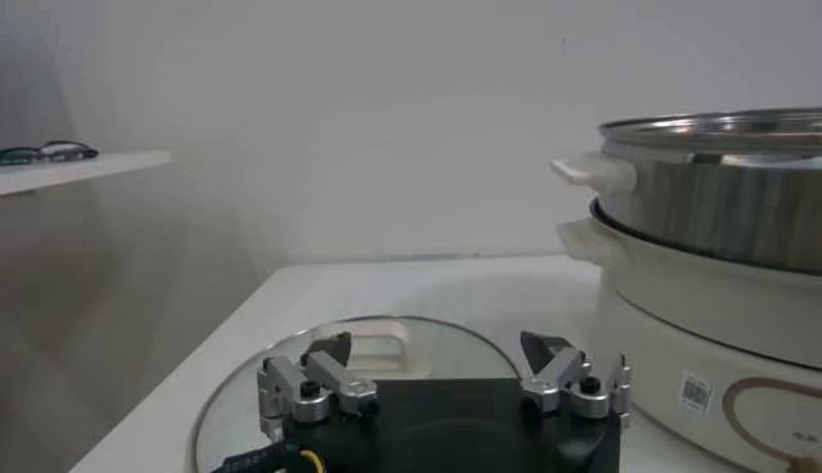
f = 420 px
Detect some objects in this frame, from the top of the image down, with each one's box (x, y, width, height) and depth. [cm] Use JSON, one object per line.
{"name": "stainless steel steamer pot", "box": [552, 108, 270, 167], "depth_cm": 22.7}
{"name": "white electric cooker", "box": [554, 108, 268, 365], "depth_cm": 25.1}
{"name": "glass pot lid", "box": [600, 108, 222, 48], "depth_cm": 40.6}
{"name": "black eyeglasses", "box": [0, 140, 99, 26], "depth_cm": 52.1}
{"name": "white wall shelf", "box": [0, 150, 171, 45], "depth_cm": 38.8}
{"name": "glass pot lid", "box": [191, 316, 328, 157], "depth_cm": 35.6}

